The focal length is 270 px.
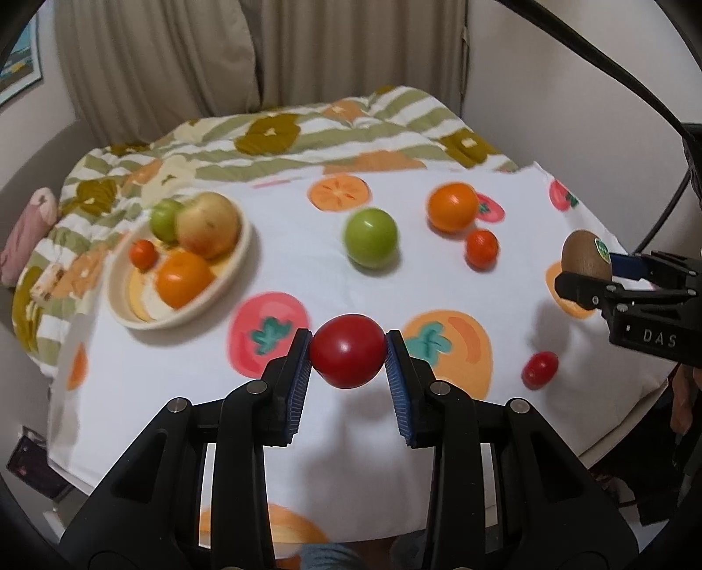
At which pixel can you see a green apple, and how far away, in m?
(370, 236), 0.233 m

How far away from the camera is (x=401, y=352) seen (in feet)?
0.329

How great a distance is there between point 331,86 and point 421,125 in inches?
21.52

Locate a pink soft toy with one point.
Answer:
(26, 232)

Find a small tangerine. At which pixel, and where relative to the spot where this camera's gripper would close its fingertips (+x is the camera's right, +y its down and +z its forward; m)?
[481,247], offset (0.130, -0.055, 0.112)

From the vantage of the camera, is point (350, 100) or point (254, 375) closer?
point (254, 375)

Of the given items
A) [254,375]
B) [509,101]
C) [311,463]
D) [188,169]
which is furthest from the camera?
[509,101]

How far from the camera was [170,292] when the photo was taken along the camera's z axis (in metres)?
0.200

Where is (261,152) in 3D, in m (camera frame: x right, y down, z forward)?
(-0.292, -0.386, 0.810)

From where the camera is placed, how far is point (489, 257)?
9.54 inches

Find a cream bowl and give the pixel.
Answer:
(239, 263)

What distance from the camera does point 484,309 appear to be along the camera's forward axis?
0.752 ft

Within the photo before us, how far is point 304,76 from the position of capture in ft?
3.379

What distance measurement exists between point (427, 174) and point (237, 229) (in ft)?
0.908

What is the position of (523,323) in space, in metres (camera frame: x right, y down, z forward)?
(0.167, 0.052, 0.217)

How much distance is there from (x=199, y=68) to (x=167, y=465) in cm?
140.7

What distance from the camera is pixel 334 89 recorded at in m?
1.121

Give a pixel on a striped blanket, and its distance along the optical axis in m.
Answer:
(307, 131), 0.788 m

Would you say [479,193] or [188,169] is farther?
[188,169]

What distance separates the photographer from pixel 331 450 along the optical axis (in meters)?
0.160

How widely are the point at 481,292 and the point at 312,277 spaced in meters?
0.167

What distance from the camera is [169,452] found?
45 millimetres

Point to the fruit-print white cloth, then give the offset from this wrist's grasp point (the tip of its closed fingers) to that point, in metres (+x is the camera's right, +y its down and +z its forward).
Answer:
(307, 263), offset (-0.042, -0.040, 0.140)
